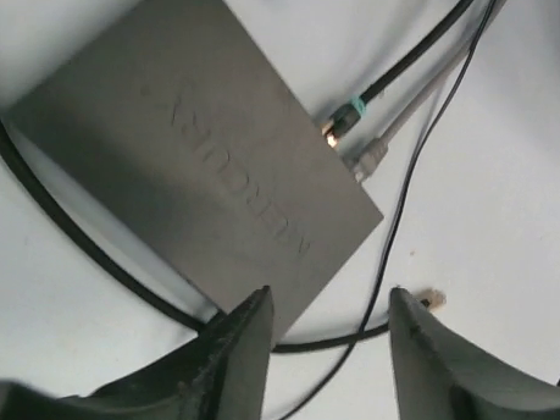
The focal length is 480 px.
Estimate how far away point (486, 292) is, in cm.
37.3
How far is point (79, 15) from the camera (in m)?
0.198
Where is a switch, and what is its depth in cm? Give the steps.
Location: (189, 155)
Endpoints: (97, 37), (310, 303)
Apparent span = sqrt((310 - 97)^2 + (303 - 37)^2) = 341 px
Real span: about 15.6 cm
Distance from the camera = focal length * real span / apparent span = 480 * 15.6 / 341 = 22.0 cm
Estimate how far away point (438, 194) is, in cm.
32.7
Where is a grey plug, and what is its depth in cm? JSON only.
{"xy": [369, 166], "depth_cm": 27.1}
